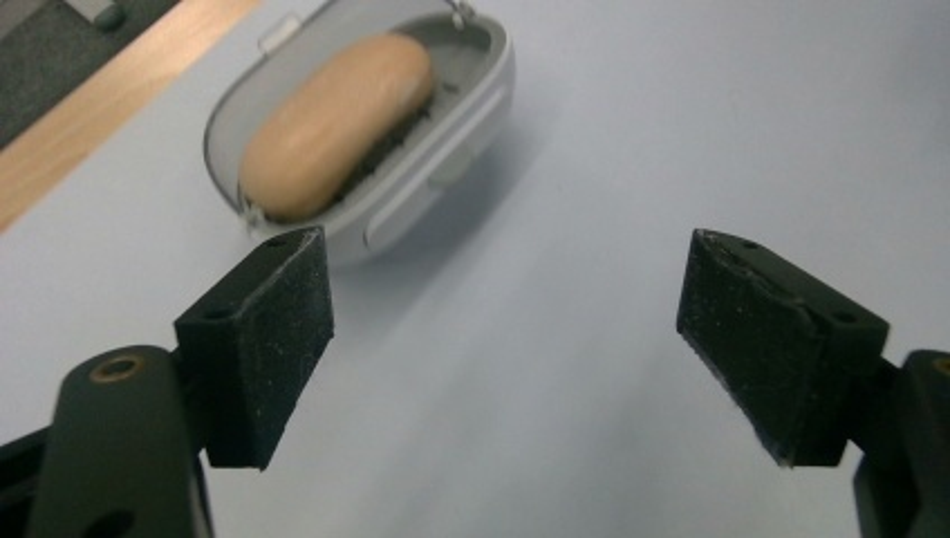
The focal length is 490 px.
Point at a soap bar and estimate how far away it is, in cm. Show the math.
Pixel: (368, 88)
Endpoints: (256, 203), (411, 41)
Span in pixels = √((411 − 256)² + (203 − 41)²) = 224 px
Physical span ≈ 8.6 cm
Depth = focal length × physical span ÷ span in pixels = 490 × 8.6 ÷ 224 = 18.8 cm
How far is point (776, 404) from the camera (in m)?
0.078
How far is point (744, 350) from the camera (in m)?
0.086
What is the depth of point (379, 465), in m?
0.196
